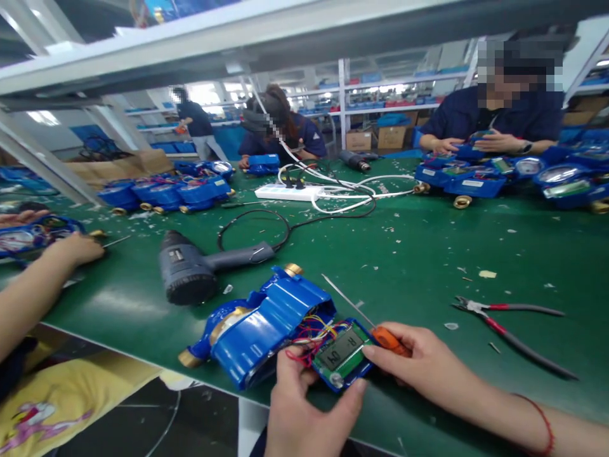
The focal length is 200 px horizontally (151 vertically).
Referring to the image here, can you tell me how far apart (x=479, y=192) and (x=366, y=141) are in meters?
4.224

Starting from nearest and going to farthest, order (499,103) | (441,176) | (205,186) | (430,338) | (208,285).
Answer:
1. (430,338)
2. (208,285)
3. (441,176)
4. (205,186)
5. (499,103)

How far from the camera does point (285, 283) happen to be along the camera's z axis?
245 mm

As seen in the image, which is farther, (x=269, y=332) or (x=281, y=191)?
(x=281, y=191)

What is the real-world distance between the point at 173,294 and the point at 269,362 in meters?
0.197

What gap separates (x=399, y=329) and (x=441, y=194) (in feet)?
1.913

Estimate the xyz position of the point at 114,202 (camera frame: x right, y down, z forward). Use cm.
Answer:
(-65.1, -11.7, 75.5)

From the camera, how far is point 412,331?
0.199 meters

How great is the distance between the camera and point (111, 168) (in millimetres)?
758

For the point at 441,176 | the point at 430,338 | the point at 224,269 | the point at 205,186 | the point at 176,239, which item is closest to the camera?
the point at 430,338

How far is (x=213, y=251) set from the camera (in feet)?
1.546

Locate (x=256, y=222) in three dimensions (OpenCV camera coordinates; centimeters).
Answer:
(-13.3, -2.2, 58.0)

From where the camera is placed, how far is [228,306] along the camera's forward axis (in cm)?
26.6

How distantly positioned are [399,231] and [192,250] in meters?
0.441

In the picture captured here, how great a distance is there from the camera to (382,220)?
0.508m

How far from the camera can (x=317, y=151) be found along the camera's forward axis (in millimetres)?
1143

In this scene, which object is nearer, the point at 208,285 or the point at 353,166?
the point at 208,285

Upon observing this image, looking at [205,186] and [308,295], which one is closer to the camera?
[308,295]

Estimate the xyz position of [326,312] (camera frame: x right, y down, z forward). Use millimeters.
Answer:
(33, 161, 287)

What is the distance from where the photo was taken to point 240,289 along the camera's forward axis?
14.72 inches

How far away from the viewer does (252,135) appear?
116.5cm

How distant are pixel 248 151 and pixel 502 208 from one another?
1.255 m

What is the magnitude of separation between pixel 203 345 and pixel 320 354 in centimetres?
14.5
